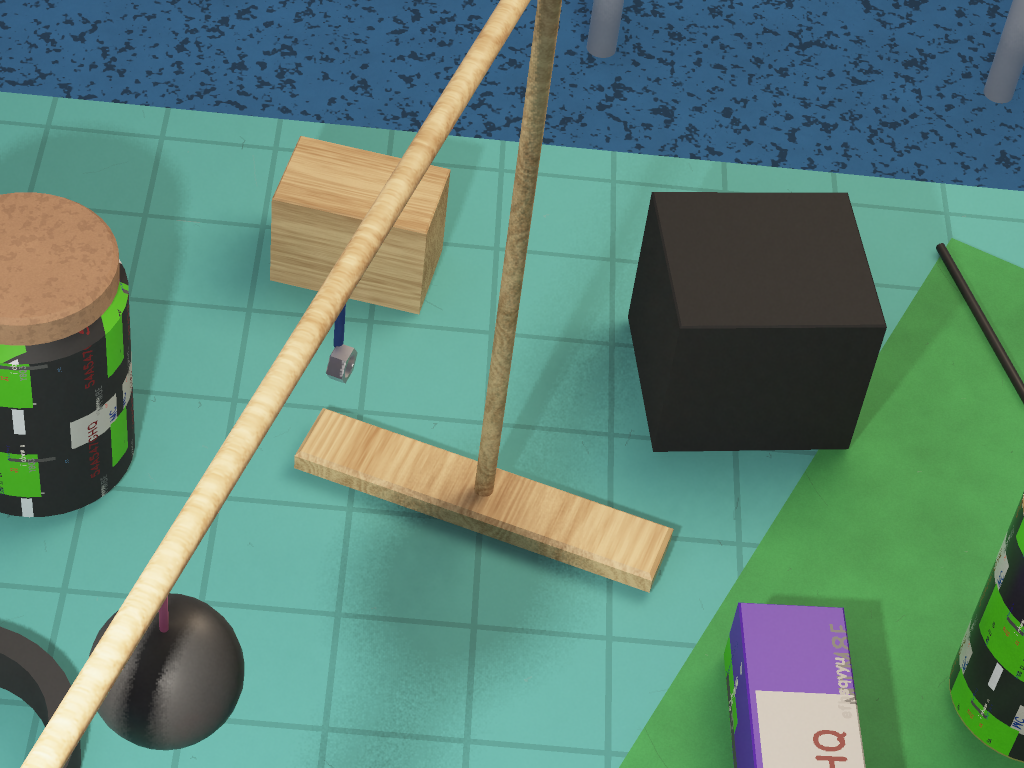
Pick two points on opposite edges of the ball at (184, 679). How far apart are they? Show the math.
Real size ≈ 3.7 cm
Edge pixels: (144, 746), (222, 617)
Apparent size = sqrt((222 - 144)^2 + (746 - 617)^2) = 151 px
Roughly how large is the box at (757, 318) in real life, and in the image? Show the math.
Real size ≈ 11.2 cm
Edge pixels: (757, 192), (757, 449)
Apparent size = 449 - 192 = 257 px
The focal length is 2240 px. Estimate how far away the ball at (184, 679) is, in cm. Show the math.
Distance from the camera = focal length * real size / apparent size = 2240 * 3.7 / 151 = 54.9 cm
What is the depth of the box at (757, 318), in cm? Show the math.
Distance from the camera = focal length * real size / apparent size = 2240 * 11.2 / 257 = 97.6 cm
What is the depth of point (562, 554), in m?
0.930
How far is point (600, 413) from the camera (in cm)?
99.4
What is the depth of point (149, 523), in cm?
92.9
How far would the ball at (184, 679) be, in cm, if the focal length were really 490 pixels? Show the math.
Distance from the camera = focal length * real size / apparent size = 490 * 3.7 / 151 = 12.0 cm
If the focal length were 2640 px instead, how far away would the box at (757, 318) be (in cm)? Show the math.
Distance from the camera = focal length * real size / apparent size = 2640 * 11.2 / 257 = 115.1 cm
